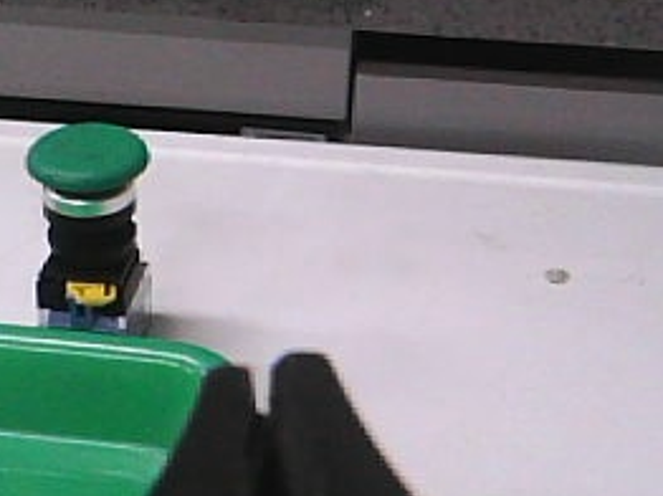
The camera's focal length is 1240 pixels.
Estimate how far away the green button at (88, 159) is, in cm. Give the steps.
Physical size ≈ 3.7 cm
Endpoints: (26, 159), (148, 159)
Size in the image = 148 - 26 = 122 px
Distance = focal length · physical size / size in the image = 1240 · 3.7 / 122 = 37.6 cm
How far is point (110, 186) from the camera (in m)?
0.38
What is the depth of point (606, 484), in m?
0.37
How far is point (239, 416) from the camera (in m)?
0.10
